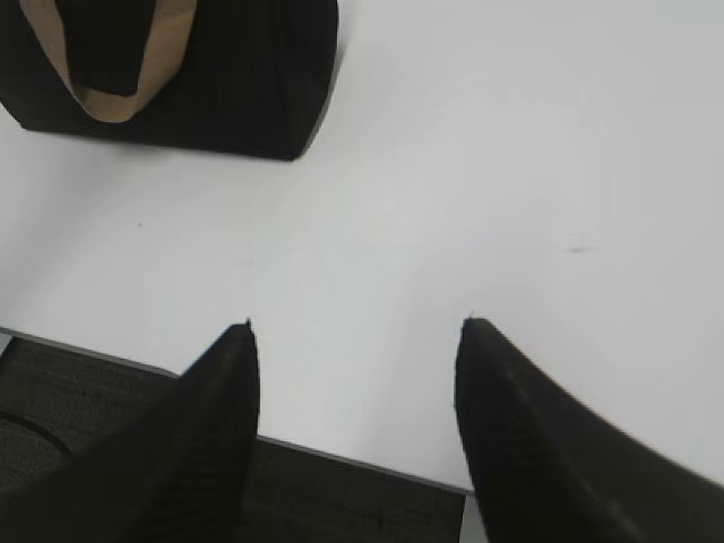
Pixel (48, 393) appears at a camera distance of 115.5cm.
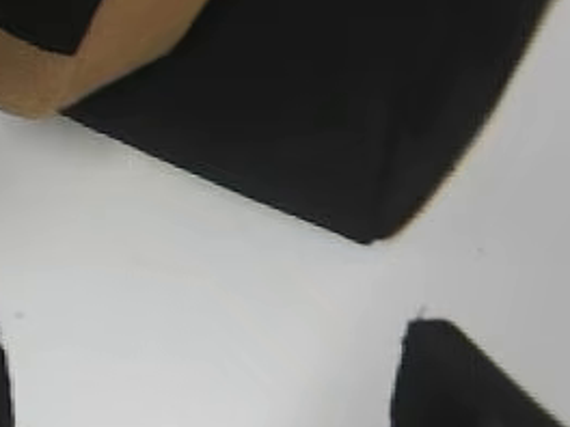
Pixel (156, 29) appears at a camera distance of 27.4cm.
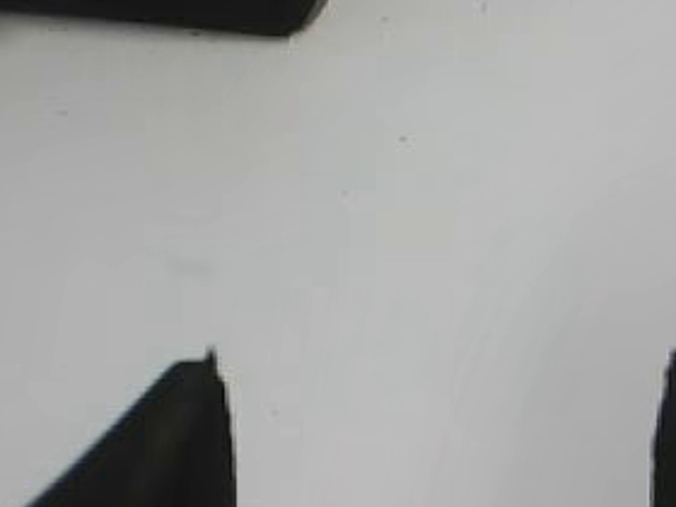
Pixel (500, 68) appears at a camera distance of 38.9cm.
